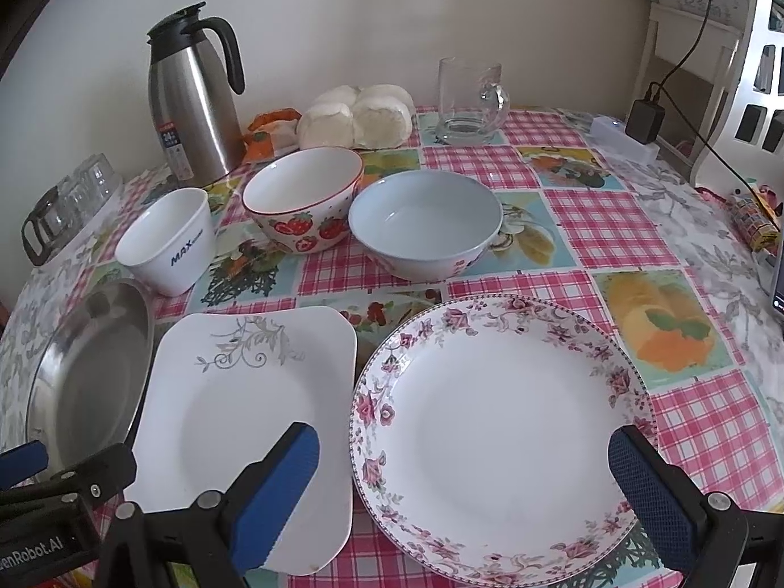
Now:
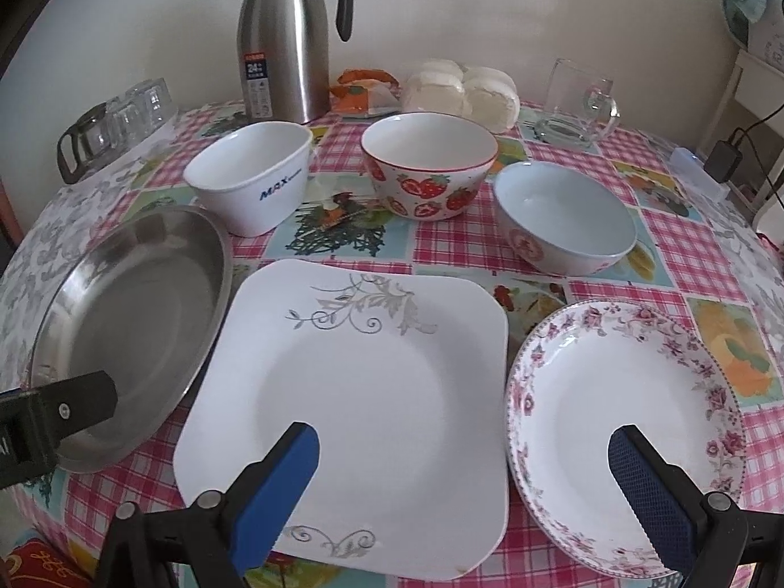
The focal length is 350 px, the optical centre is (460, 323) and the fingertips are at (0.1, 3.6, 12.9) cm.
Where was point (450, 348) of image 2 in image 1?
[315, 371]
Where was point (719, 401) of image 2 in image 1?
[623, 384]
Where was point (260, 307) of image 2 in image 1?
[175, 358]
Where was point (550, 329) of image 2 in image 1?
[402, 339]
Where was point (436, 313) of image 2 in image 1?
[304, 341]
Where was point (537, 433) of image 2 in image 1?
[397, 442]
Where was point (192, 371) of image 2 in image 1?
[130, 420]
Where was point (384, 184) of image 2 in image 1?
[264, 230]
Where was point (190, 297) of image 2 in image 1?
[135, 358]
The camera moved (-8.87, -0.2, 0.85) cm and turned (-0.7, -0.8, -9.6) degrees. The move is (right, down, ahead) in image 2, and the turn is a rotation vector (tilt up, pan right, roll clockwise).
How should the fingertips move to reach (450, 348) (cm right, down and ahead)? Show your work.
In image 1: (315, 371)
Lens distortion: too large to triangulate
Depth: about 20.5 cm
Right of the camera = (x - centre x) * depth / focal length = (450 - 460) * 20.5 / 350 = -0.6 cm
Down from the camera = (y - centre y) * depth / focal length = (348 - 323) * 20.5 / 350 = 1.5 cm
From the fingertips = (right, down, depth) - fingertips = (-0.6, 1.5, 20.5) - (0.1, 3.6, 12.9) = (-0.7, -2.1, 7.6) cm
Between the fingers? no
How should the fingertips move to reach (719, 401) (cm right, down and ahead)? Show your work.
In image 1: (623, 384)
Lens distortion: too large to triangulate
Depth: about 20.0 cm
Right of the camera: about 19.0 cm
Down from the camera: about 5.7 cm
From the fingertips = (right, down, depth) - fingertips = (19.0, 5.7, 20.0) - (0.1, 3.6, 12.9) = (18.9, 2.1, 7.1) cm
Between the fingers? no
